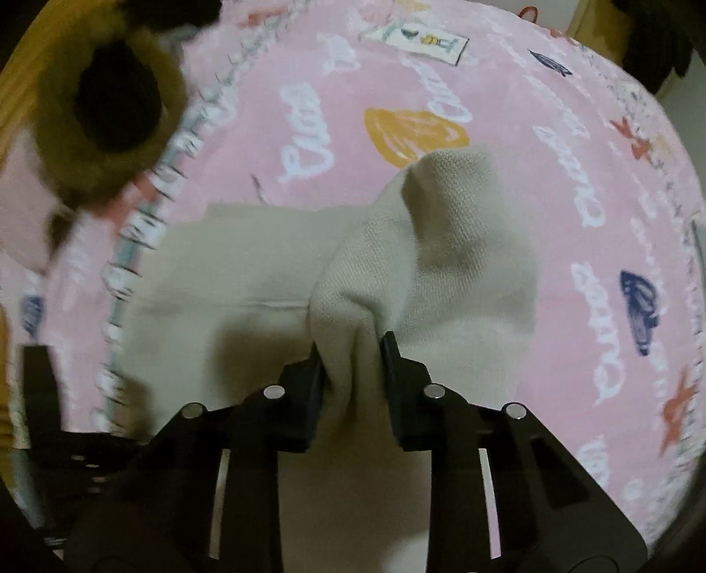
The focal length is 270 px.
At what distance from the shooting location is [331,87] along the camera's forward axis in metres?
0.293

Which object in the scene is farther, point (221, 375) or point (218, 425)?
point (221, 375)

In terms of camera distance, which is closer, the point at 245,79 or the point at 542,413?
the point at 542,413

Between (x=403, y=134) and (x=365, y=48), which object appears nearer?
(x=403, y=134)

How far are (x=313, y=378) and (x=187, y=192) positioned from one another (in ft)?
0.852

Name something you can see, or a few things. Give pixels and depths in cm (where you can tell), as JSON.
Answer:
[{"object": "sheet", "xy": [572, 175], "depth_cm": 25.6}, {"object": "brown plush toy", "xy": [106, 109]}]

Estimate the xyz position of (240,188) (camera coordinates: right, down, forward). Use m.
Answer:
(-0.114, -0.087, 0.246)

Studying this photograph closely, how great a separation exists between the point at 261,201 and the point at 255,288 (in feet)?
0.326

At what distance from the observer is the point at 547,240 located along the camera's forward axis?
22.2 centimetres

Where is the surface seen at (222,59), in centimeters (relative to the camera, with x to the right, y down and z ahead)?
(-24.2, -39.5, 33.6)

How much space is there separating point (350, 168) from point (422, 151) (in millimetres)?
80

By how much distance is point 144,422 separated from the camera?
156 mm

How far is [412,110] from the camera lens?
0.280m

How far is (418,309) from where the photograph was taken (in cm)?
13.3

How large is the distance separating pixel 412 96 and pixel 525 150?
158 millimetres

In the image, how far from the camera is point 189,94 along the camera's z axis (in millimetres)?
303

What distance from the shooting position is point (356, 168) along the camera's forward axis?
0.830 ft

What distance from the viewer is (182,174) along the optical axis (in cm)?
25.0
